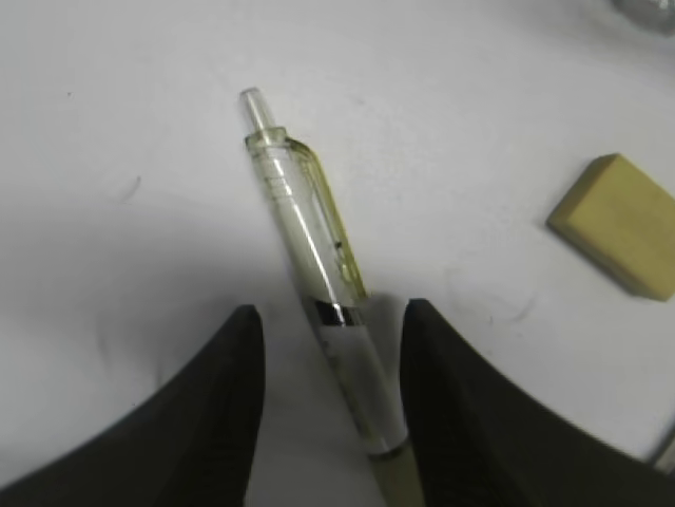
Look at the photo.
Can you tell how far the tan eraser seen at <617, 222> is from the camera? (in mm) approx. 124 millimetres
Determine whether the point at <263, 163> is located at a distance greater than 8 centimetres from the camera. yes
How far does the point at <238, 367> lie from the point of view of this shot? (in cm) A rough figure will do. approx. 9 centimetres
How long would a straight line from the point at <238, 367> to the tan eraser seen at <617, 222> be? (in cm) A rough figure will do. approx. 9 centimetres
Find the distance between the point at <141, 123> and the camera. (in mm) approx. 133 millimetres
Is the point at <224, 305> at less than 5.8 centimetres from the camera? no
